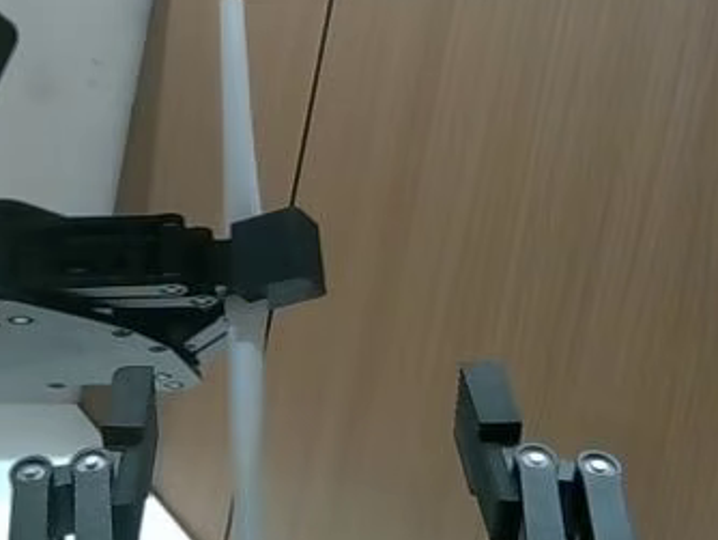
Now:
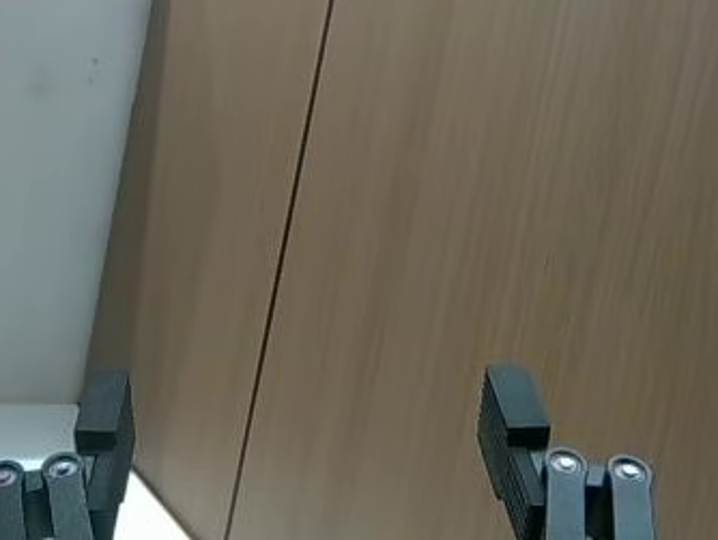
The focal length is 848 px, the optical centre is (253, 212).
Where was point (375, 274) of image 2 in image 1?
[375, 274]
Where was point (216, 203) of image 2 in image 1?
[216, 203]
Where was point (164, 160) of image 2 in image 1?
[164, 160]
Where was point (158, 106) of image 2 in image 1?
[158, 107]
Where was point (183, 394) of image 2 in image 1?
[184, 395]
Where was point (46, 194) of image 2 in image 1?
[46, 195]
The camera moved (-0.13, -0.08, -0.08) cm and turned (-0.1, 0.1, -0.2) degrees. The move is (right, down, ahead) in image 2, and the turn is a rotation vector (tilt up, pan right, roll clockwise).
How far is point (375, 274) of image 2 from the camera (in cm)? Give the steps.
Match in image 1: (375, 274)
Lens distortion: small
Without the rotation = (375, 274) rotated by (0.1, -0.1, 0.2) degrees = (373, 273)
Parallax in x = 373 - 375 = -2 px, too small to triangulate
Estimated depth ~ 52.6 cm
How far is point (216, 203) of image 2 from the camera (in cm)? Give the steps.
Match in image 1: (216, 203)
Lens distortion: small
Without the rotation = (216, 203) rotated by (0.1, -0.1, 0.2) degrees = (215, 201)
Parallax in y = 201 - 203 = -2 px, too small to triangulate
Estimated depth ~ 70.7 cm
